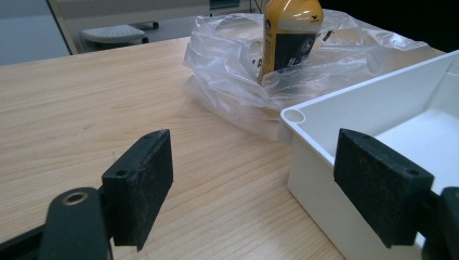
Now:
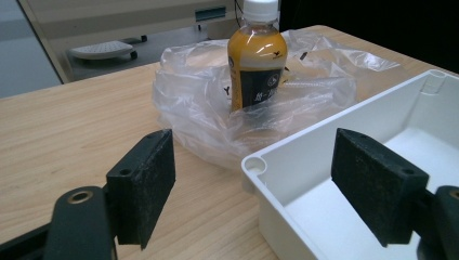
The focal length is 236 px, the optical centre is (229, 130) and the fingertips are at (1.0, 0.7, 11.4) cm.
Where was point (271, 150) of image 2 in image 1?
[308, 104]
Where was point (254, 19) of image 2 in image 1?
out of view
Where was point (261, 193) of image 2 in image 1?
[301, 137]
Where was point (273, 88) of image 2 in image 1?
[305, 54]
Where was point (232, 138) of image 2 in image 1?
[269, 94]
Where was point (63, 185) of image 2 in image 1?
[96, 139]
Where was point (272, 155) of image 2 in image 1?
[309, 109]
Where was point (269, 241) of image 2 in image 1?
[297, 196]
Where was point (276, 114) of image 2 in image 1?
[311, 74]
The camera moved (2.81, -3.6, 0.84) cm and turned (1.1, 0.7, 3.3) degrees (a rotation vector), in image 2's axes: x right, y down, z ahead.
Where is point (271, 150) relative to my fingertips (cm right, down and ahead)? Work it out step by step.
In image 1: (308, 104)
Lens distortion: small
Corrected for the turn = (308, 104) rotated by (-1.1, -0.7, -3.3) degrees = (303, 104)
Parallax in y = 104 - 150 = -46 px
Pixels from centre = 104 - 130 = -26 px
Depth = (focal length * move down - pixels from centre * move ahead) / parallax = (236 * (-3.6) - (-26) * 0.84) / (-46) = (-849.6 - (-21.84)) / (-46) = -827.76 / (-46) = 18.0 cm
Right of the camera = (x - centre x) * depth / focal length = (271 - 229) * 18.0 / 236 = 3.2 cm
Down from the camera = (y - centre y) * depth / focal length = (150 - 130) * 18.0 / 236 = 1.5 cm
From the fingertips = (right, down, depth) - fingertips = (3.2, 1.5, 18.0) - (1.0, 0.7, 11.4) = (2.2, 0.8, 6.6) cm
If I closed now, would that point be between the fingertips? no
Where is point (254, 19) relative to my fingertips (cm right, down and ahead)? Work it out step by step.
In image 1: out of view, so can't triangulate
Estimated depth: about 20.0 cm
Right of the camera = (x - centre x) * depth / focal length = (254 - 229) * 20.0 / 236 = 2.1 cm
Down from the camera = (y - centre y) * depth / focal length = (19 - 130) * 20.0 / 236 = -9.4 cm
From the fingertips = (right, down, depth) - fingertips = (2.1, -9.4, 20.0) - (1.0, 0.7, 11.4) = (1.1, -10.1, 8.6) cm
If I closed now, would that point be between the fingertips? no
